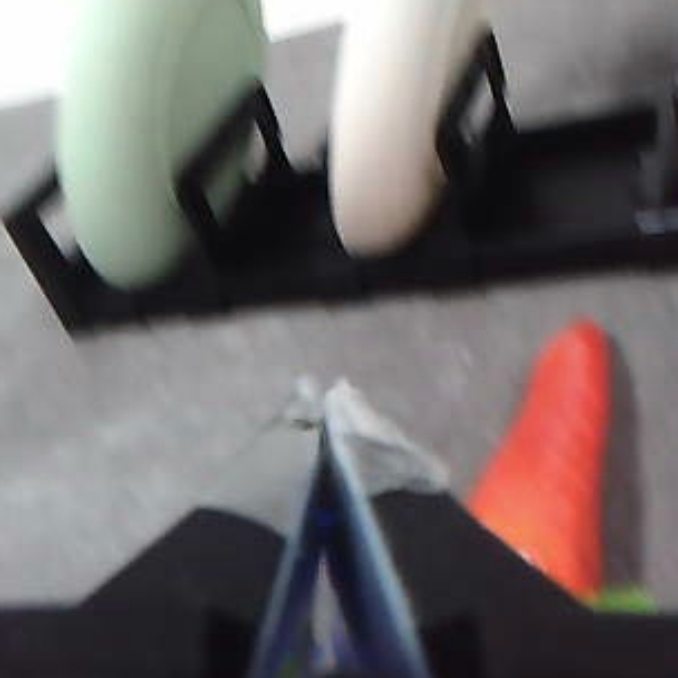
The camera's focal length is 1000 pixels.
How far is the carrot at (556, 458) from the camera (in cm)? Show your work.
Real size: about 3.2 cm
Edge pixels: (493, 455), (603, 461)
Size in pixels = sqrt((603 - 493)^2 + (461 - 455)^2) = 110 px
Distance from the camera = focal length * real size / size in pixels = 1000 * 3.2 / 110 = 29.1 cm
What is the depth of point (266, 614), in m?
0.082
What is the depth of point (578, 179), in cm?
47.5
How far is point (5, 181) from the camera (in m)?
0.823
